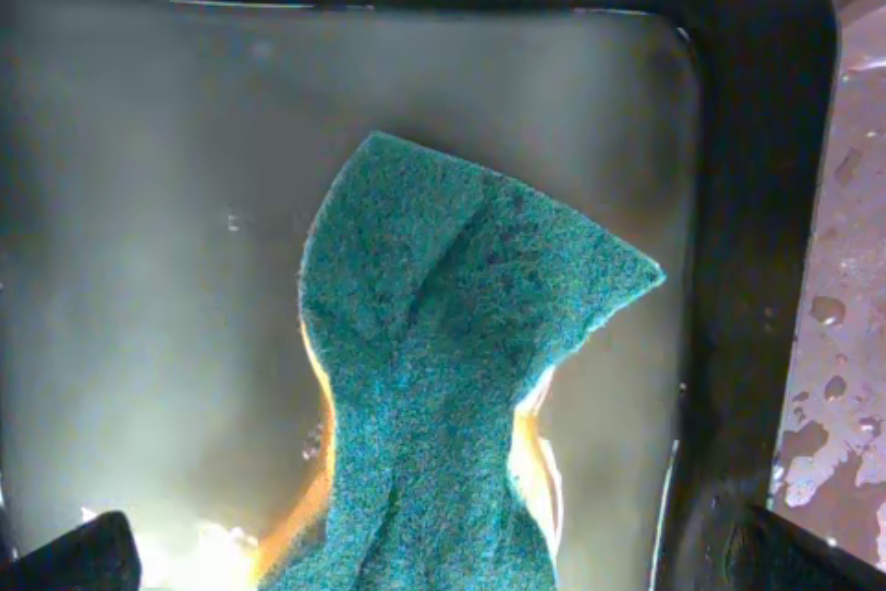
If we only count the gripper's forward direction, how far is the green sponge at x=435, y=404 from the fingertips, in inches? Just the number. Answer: 1.5
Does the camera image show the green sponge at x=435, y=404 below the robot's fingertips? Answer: no
